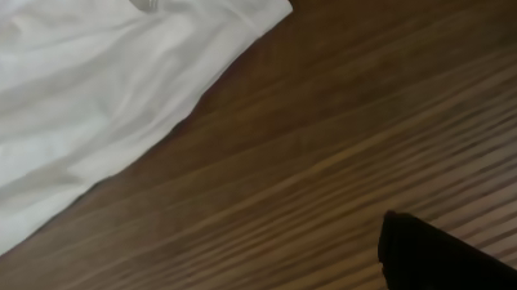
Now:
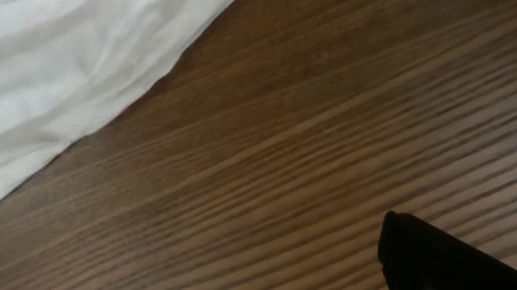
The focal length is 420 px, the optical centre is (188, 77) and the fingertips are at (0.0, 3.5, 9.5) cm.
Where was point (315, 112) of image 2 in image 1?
[331, 152]
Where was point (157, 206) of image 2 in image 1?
[178, 246]
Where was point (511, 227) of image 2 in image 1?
out of view
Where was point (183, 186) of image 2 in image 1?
[204, 226]
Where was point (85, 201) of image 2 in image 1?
[107, 241]
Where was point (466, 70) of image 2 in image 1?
[480, 109]
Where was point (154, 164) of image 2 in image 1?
[174, 204]
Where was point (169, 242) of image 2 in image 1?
[189, 283]
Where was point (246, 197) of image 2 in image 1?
[266, 237]
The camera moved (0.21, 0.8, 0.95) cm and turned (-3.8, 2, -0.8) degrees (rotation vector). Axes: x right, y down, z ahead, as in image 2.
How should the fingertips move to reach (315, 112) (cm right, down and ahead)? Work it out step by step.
In image 1: (331, 152)
Lens distortion: small
Corrected for the turn = (331, 152) rotated by (3.8, -2, 0.8) degrees = (313, 125)
Shift in y = 125 - 112 = 13 px
Pixels from centre = 125 - 77 = 48 px
Depth = (focal length × move down - pixels from centre × move ahead) / shift = (420 × 0.8 - 48 × 0.95) / 13 = (336 - 45.6) / 13 = 290.4 / 13 = 22.3 cm
Right of the camera = (x - centre x) × depth / focal length = (315 - 188) × 22.3 / 420 = 6.7 cm
Down from the camera = (y - centre y) × depth / focal length = (112 - 77) × 22.3 / 420 = 1.9 cm
From the fingertips = (right, down, depth) - fingertips = (6.7, 1.9, 22.3) - (0.0, 3.5, 9.5) = (6.7, -1.6, 12.8) cm
Is that point where the fingertips would close? no
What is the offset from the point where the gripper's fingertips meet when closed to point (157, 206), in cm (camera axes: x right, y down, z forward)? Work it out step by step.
In image 1: (178, 246)
Lens distortion: small
Corrected for the turn = (178, 246) rotated by (3.8, -2, 0.8) degrees = (162, 214)
Shift in y = 214 - 206 = 8 px, too small to triangulate
Depth ≈ 23.2 cm
Right of the camera = (x - centre x) × depth / focal length = (157 - 188) × 23.2 / 420 = -1.7 cm
Down from the camera = (y - centre y) × depth / focal length = (206 - 77) × 23.2 / 420 = 7.1 cm
From the fingertips = (right, down, depth) - fingertips = (-1.7, 7.1, 23.2) - (0.0, 3.5, 9.5) = (-1.7, 3.6, 13.7) cm
Is that point where the fingertips would close? no
